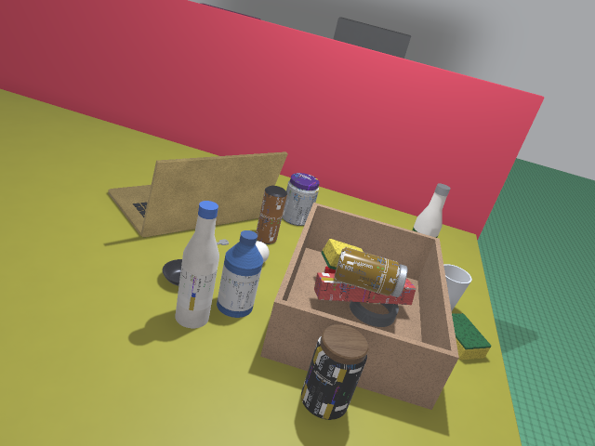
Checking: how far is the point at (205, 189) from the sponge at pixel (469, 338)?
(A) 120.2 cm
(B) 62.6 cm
B
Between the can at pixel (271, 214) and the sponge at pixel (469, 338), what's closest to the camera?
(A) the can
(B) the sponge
B
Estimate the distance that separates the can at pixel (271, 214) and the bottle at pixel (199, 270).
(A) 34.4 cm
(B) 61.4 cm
A
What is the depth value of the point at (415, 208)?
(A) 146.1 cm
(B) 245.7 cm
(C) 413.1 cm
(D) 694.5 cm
A
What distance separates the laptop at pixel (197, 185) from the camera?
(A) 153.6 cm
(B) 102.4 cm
B
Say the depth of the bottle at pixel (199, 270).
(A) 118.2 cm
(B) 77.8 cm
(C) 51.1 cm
B
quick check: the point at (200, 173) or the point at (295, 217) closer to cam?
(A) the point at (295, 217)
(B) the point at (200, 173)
B
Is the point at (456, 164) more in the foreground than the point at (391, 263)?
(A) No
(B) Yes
A
